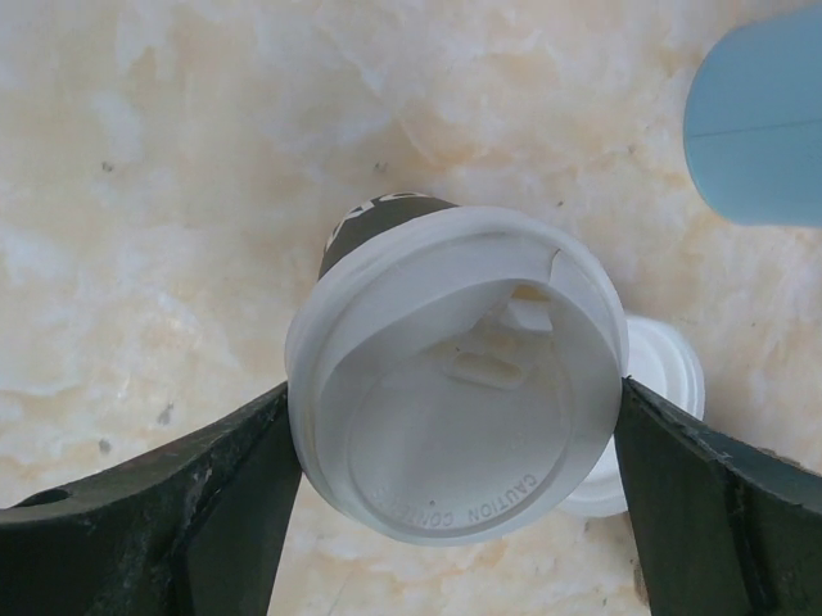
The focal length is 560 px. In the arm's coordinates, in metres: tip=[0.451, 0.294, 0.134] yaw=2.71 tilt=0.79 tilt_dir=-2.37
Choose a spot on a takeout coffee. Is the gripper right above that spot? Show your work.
Takeout coffee: pixel (452, 385)
Spot straight below the gripper: (462, 388)
Offset right in the picture ≈ -0.010 m
Offset up in the picture ≈ 0.007 m
Picture right, in the arm's axes = (cos(yaw), sin(yaw)) = (cos(2.71), sin(2.71)) = (-0.908, 0.418)
Picture up, in the arm's axes = (-sin(yaw), cos(yaw)) = (-0.418, -0.908)
Move = offset right * picture right + offset up * picture up = -0.010 * (-0.908, 0.418) + 0.007 * (-0.418, -0.908) = (0.006, -0.011) m
New position = tip + move = (0.451, 0.294) + (0.006, -0.011) = (0.457, 0.283) m
Length of the move = sqrt(0.006^2 + (-0.011)^2) = 0.013 m
Lined up (within 0.02 m)? 0.013 < 0.02, so yes
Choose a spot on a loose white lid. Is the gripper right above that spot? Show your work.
Loose white lid: pixel (664, 372)
Spot straight below the gripper: (462, 388)
Offset right in the picture ≈ 0.125 m
Offset up in the picture ≈ -0.024 m (measured parallel to the ground, though from here the point appears above the landing spot)
Picture right, in the arm's axes = (cos(yaw), sin(yaw)) = (cos(2.71), sin(2.71)) = (-0.908, 0.418)
Picture up, in the arm's axes = (-sin(yaw), cos(yaw)) = (-0.418, -0.908)
Move = offset right * picture right + offset up * picture up = 0.125 * (-0.908, 0.418) + (-0.024) * (-0.418, -0.908) = (-0.103, 0.074) m
New position = tip + move = (0.451, 0.294) + (-0.103, 0.074) = (0.348, 0.368) m
Length of the move = sqrt((-0.103)^2 + 0.074^2) = 0.127 m
Lined up (within 0.02 m)? 0.127 >= 0.02, so no
